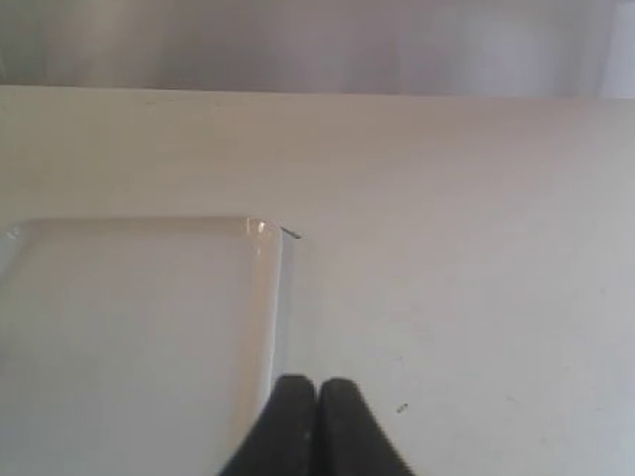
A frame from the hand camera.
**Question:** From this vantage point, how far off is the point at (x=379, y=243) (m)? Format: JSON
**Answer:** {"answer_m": 0.494}

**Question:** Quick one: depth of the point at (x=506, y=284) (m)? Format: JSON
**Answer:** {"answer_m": 0.450}

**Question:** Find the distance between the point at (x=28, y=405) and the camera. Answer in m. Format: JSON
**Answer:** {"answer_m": 0.375}

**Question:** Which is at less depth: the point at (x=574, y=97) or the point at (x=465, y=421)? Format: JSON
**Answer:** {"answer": "point at (x=465, y=421)"}

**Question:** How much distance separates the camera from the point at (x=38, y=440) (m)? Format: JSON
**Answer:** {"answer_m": 0.355}

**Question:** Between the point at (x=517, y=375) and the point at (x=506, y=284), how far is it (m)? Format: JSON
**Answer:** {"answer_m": 0.081}

